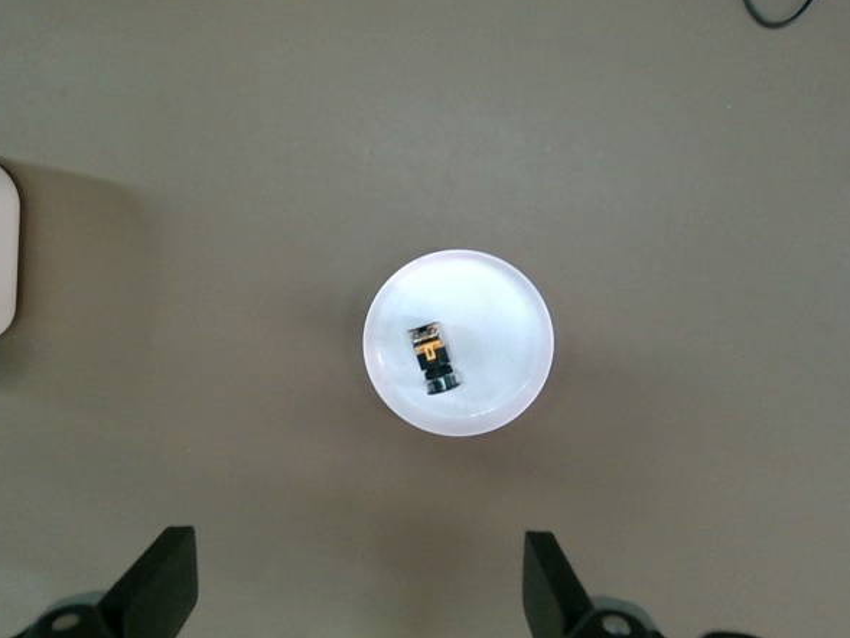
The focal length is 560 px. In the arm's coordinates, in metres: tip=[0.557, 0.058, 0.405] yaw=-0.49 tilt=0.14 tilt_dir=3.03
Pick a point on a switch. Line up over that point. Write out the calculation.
Switch: at (435, 357)
Going straight down, the gripper lands at: (436, 337)
Gap right in the picture: about -0.002 m
Gap up in the picture: about -0.020 m
Picture right, in the arm's axes = (cos(yaw), sin(yaw)) = (cos(-0.49), sin(-0.49)) = (0.882, -0.471)
Picture up, in the arm's axes = (-sin(yaw), cos(yaw)) = (0.471, 0.882)
Move = gap right * picture right + gap up * picture up = -0.002 * (0.882, -0.471) + (-0.020) * (0.471, 0.882) = (-0.011, -0.017) m
Target = tip + move = (0.557, 0.058) + (-0.011, -0.017) = (0.546, 0.041) m
Length of the move = sqrt((-0.011)^2 + (-0.017)^2) = 0.02025 m
Already lined up (within 0.02 m)? 0.02025 >= 0.02, so no
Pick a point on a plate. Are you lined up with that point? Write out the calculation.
Plate: at (507, 305)
Going straight down, the gripper lands at: (436, 337)
Gap right in the picture: about 0.068 m
Gap up in the picture: about 0.030 m
Picture right, in the arm's axes = (cos(yaw), sin(yaw)) = (cos(-0.49), sin(-0.49)) = (0.882, -0.471)
Picture up, in the arm's axes = (-sin(yaw), cos(yaw)) = (0.471, 0.882)
Move = gap right * picture right + gap up * picture up = 0.068 * (0.882, -0.471) + 0.030 * (0.471, 0.882) = (0.074, -0.006) m
Target = tip + move = (0.557, 0.058) + (0.074, -0.006) = (0.631, 0.052) m
Length of the move = sqrt(0.074^2 + (-0.006)^2) = 0.074 m
Lined up (within 0.02 m)? 0.074 >= 0.02, so no
